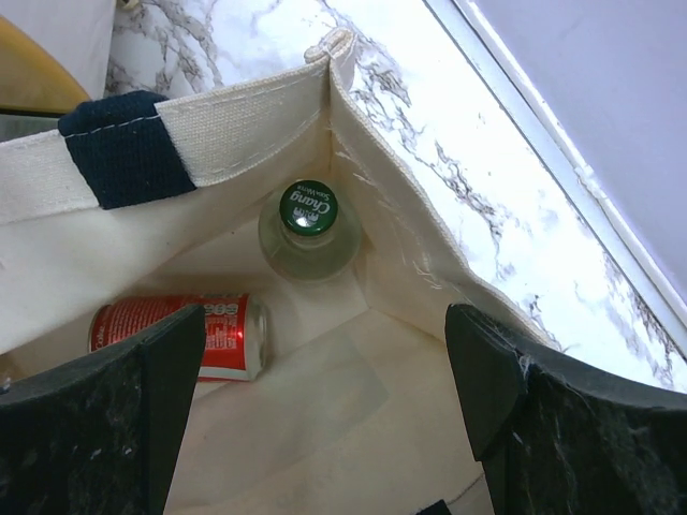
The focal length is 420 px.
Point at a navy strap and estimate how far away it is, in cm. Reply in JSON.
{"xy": [122, 150], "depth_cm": 13.0}
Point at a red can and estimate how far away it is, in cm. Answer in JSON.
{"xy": [234, 317], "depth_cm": 30.0}
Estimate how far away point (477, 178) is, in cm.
38.1
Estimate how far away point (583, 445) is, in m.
0.067
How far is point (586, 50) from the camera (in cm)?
33.1
